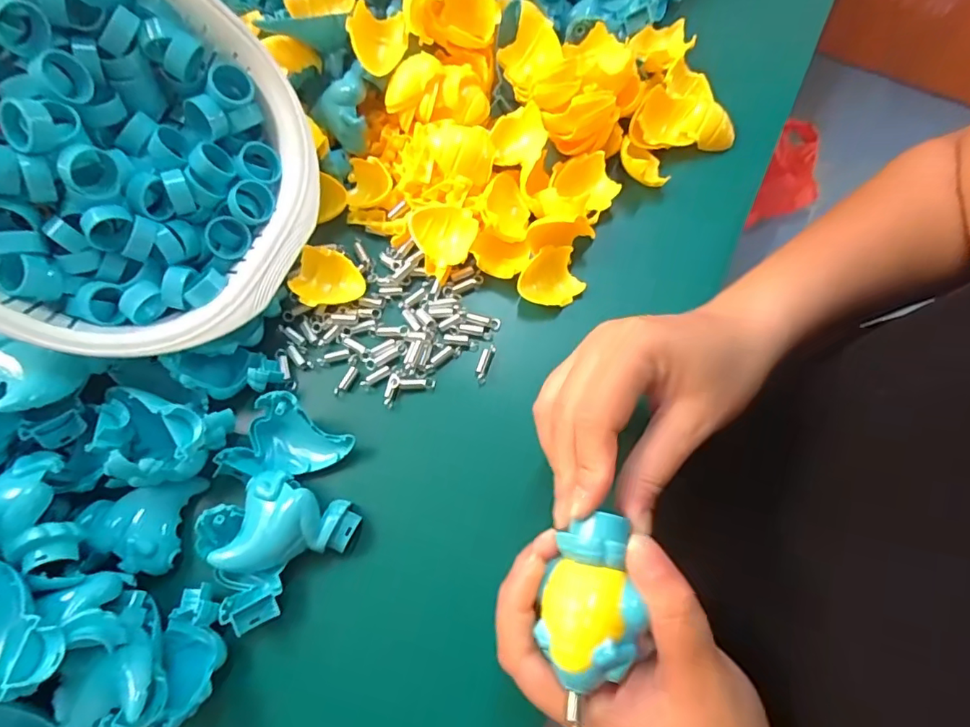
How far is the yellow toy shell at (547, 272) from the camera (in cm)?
34.9
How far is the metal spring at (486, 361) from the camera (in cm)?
34.1
